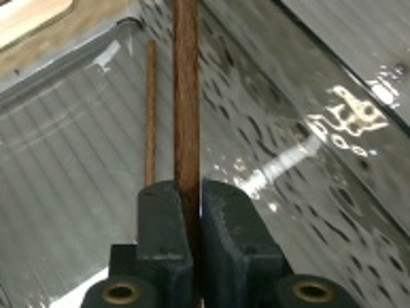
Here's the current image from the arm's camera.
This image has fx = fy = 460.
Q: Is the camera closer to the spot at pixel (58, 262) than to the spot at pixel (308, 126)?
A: nope
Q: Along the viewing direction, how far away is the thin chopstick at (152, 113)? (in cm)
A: 26.8 centimeters
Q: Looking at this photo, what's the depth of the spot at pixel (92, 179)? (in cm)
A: 25.2 centimeters
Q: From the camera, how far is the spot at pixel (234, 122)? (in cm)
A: 25.5 centimeters
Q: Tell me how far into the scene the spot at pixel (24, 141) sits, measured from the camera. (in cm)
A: 26.1 centimeters
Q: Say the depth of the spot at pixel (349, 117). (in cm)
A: 20.2 centimeters
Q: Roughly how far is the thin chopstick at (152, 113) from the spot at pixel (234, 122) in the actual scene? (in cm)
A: 4.9 centimeters
